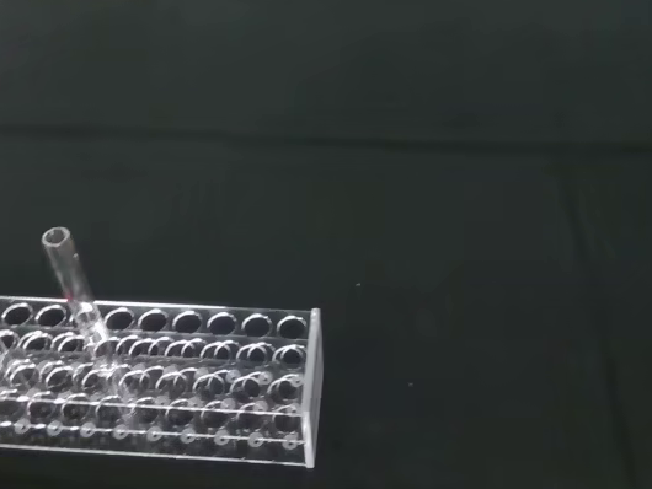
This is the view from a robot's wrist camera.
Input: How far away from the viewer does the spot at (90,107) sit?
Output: 31.1 in from the camera.
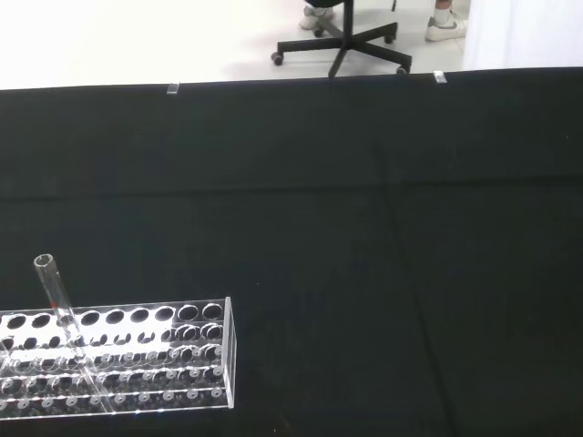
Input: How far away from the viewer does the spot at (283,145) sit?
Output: 35.6 in from the camera.
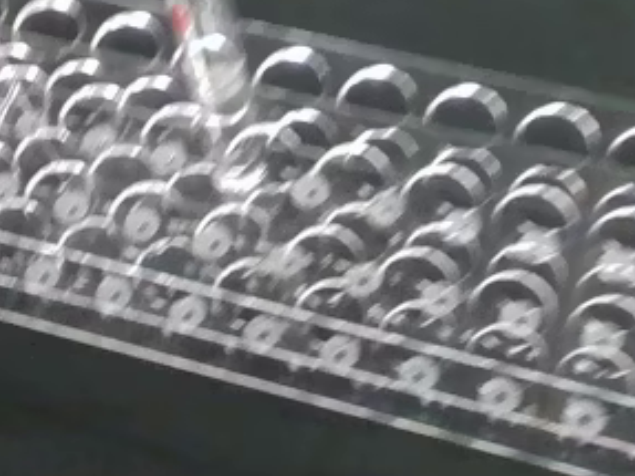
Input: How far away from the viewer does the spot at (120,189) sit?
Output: 16.7 in from the camera.
